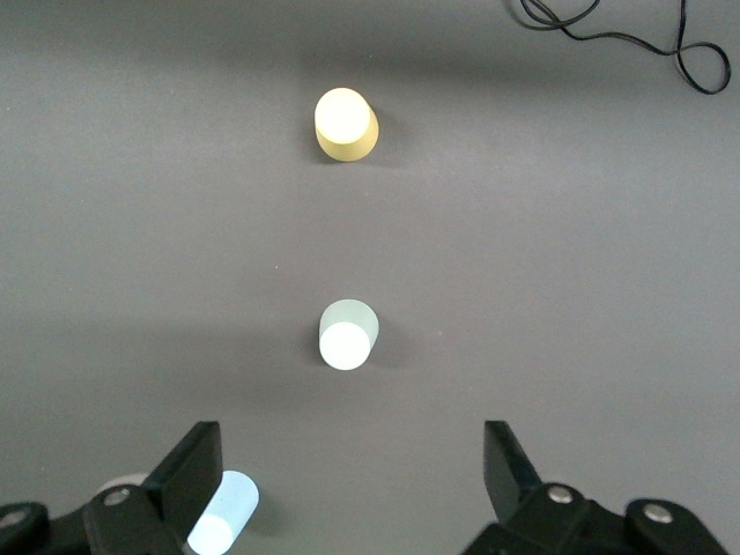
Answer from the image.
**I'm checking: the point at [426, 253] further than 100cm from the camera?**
No

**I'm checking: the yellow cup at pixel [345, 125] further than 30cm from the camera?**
Yes

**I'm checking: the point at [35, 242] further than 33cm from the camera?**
Yes

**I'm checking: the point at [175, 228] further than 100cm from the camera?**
No

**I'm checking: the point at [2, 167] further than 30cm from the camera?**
Yes

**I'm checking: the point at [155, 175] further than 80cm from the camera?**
No

